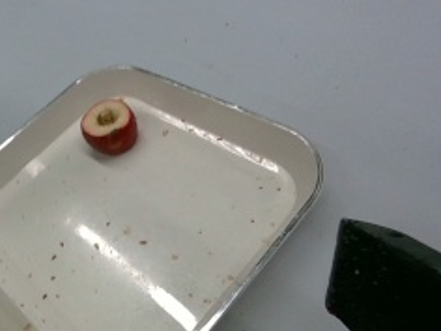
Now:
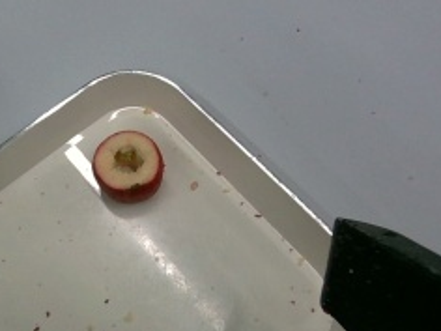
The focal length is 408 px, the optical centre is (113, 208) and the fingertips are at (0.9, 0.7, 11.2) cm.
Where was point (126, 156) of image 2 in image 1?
[106, 117]
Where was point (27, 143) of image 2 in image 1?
[30, 134]
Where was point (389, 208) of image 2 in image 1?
[323, 111]
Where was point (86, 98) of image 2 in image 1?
[74, 94]
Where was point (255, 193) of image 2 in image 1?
[213, 123]
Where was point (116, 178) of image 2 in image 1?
[99, 129]
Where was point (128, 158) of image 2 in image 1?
[107, 117]
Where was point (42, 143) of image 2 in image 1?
[43, 133]
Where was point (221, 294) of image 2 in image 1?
[200, 197]
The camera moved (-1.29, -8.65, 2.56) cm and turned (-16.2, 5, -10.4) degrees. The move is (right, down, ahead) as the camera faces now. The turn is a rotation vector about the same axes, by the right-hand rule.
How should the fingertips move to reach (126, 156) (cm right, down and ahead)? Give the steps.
In image 1: (106, 117)
Lens distortion: small
Without the rotation = (106, 117) rotated by (16.2, -5, 10.4) degrees = (97, -19)
Shift in y = -19 - 156 = -175 px
Pixels from centre = -19 - 208 = -227 px
Depth = (focal length · move down - pixels from centre · move ahead) / shift = (408 · (-8.65) - (-227) · 2.56) / (-175) = (-3529.2 - (-581.12)) / (-175) = -2948.08 / (-175) = 16.8 cm
Right of the camera = (x - centre x) · depth / focal length = (126 - 113) · 16.8 / 408 = 0.5 cm
Down from the camera = (y - centre y) · depth / focal length = (156 - 208) · 16.8 / 408 = -2.1 cm
From the fingertips = (right, down, depth) - fingertips = (0.5, -2.1, 16.8) - (0.9, 0.7, 11.2) = (-0.4, -2.8, 5.6) cm
Between the fingers? no
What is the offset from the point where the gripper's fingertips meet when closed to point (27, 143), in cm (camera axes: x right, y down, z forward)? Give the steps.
In image 1: (30, 134)
Lens distortion: small
Without the rotation = (30, 134) rotated by (16.2, -5, 10.4) degrees = (9, -18)
Shift in y = -18 - 143 = -161 px
Pixels from centre = -18 - 208 = -226 px
Depth = (focal length · move down - pixels from centre · move ahead) / shift = (408 · (-8.65) - (-226) · 2.56) / (-161) = (-3529.2 - (-578.56)) / (-161) = -2950.64 / (-161) = 18.3 cm
Right of the camera = (x - centre x) · depth / focal length = (27 - 113) · 18.3 / 408 = -3.9 cm
Down from the camera = (y - centre y) · depth / focal length = (143 - 208) · 18.3 / 408 = -2.9 cm
From the fingertips = (right, down, depth) - fingertips = (-3.9, -2.9, 18.3) - (0.9, 0.7, 11.2) = (-4.8, -3.6, 7.1) cm
Between the fingers? no
